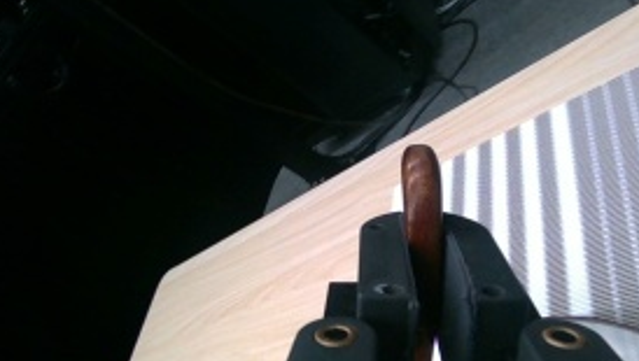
Along the camera's viewing axis, point <376, 59> is 5.4 feet out.
Along the camera's viewing axis, point <455, 101> is 5.1 feet out.
Along the camera's viewing axis, point <215, 140> is 5.5 feet out.
Along the camera's viewing axis, point <423, 227> is 0.3 feet out.
Along the camera's viewing axis, point <462, 31> is 5.7 feet out.
Along the camera's viewing axis, point <288, 241> is 1.7 feet out.
The distance between the camera and point <628, 166> comes out to 0.8 feet.
